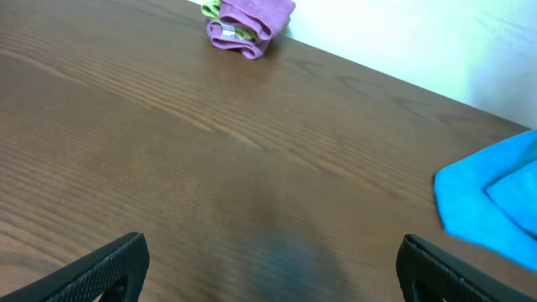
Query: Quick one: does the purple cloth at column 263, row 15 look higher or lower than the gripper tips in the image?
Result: Higher
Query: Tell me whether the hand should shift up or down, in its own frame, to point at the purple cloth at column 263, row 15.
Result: Up
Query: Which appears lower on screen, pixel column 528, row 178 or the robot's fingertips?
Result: The robot's fingertips
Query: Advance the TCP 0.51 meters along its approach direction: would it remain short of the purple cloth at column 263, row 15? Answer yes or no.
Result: No
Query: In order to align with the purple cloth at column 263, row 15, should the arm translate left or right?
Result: Left
